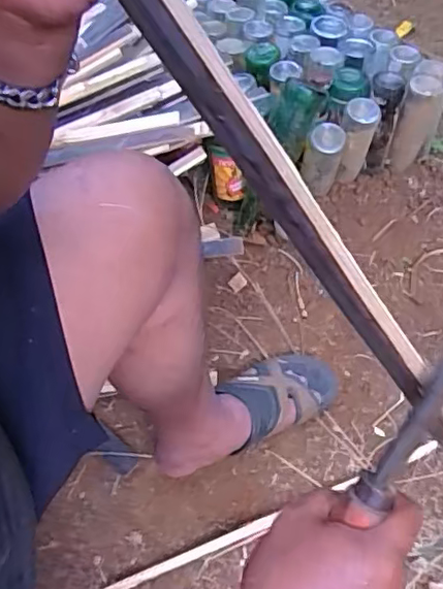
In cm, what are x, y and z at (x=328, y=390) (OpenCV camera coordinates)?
(15.7, 13.9, 87.9)

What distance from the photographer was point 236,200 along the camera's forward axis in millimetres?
1031

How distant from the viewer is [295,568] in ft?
1.152

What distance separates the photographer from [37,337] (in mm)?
473

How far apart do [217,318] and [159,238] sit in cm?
46.2

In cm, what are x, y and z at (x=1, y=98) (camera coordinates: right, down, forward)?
(-10.4, -9.3, 28.5)

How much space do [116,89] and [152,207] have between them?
488 millimetres

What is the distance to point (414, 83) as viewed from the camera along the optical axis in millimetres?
976

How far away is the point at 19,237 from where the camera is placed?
47.9cm

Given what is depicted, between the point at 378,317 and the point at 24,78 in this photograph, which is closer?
the point at 24,78

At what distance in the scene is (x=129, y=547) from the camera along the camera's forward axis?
0.805 metres

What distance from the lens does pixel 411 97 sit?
98.3 centimetres

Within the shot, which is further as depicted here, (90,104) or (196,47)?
(90,104)

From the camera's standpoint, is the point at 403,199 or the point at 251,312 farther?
the point at 403,199

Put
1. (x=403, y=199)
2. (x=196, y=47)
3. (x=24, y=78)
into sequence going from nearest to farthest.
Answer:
1. (x=196, y=47)
2. (x=24, y=78)
3. (x=403, y=199)

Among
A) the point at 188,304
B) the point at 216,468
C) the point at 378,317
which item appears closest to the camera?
the point at 378,317

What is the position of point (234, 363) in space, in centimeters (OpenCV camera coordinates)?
(2.1, 10.6, 93.7)

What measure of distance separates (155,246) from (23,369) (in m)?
0.143

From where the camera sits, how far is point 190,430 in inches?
29.22

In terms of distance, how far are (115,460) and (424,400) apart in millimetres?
600

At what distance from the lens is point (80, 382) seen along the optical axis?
1.641 ft

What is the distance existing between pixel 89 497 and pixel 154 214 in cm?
49.3

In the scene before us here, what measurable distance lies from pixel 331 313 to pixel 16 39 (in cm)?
75.3
